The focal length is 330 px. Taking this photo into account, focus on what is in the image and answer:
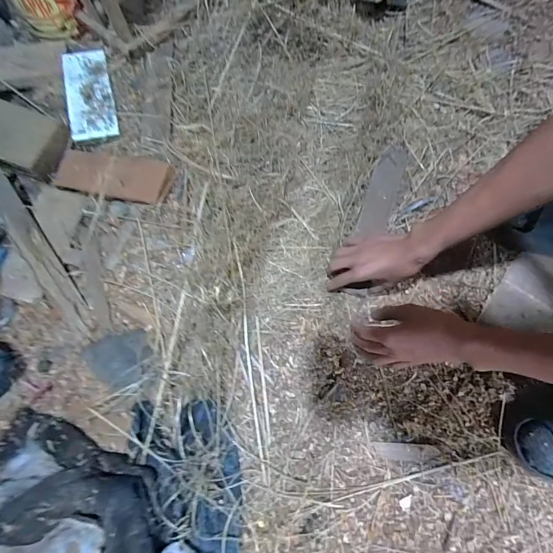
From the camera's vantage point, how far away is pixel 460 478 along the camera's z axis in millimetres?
477

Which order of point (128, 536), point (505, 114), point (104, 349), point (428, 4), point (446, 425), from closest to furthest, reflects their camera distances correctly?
point (128, 536) → point (446, 425) → point (104, 349) → point (505, 114) → point (428, 4)

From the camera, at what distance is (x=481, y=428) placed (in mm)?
497

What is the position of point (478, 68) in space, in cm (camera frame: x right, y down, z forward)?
(43.1, -44.4, 70.8)

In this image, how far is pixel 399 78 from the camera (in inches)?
28.29

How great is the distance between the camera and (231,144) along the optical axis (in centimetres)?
68.1

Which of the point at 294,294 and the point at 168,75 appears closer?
the point at 294,294

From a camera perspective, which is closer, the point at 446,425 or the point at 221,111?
the point at 446,425

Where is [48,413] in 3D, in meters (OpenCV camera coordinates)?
(-0.384, 0.230, 0.558)

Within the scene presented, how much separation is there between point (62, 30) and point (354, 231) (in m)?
0.83

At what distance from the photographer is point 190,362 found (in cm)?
55.6

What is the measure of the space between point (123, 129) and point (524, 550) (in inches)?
38.64

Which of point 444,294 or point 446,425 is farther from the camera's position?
point 444,294

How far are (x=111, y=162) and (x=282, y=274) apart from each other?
1.344ft

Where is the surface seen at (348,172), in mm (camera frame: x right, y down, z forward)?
(144, -208, 663)

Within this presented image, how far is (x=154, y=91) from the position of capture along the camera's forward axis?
72.8cm

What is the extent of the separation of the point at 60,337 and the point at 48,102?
54.8 cm

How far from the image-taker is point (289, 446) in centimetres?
50.6

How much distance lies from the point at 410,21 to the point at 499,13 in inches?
8.09

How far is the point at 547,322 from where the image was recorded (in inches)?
20.92

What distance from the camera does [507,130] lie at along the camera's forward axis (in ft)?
2.21

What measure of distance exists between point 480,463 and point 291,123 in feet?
2.24

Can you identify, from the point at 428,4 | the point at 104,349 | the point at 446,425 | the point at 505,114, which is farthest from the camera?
the point at 428,4
